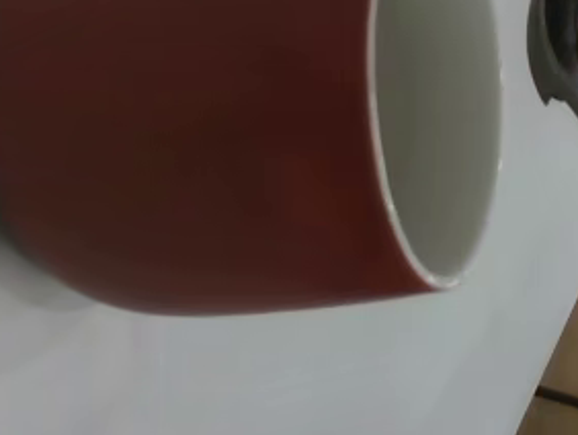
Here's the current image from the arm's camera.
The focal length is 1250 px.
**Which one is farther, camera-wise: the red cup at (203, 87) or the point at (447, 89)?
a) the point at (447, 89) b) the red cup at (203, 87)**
a)

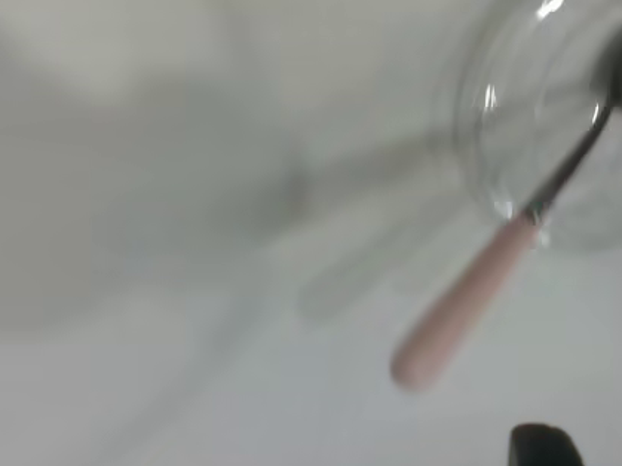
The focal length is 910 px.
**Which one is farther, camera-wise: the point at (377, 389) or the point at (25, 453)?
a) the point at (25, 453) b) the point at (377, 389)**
b)

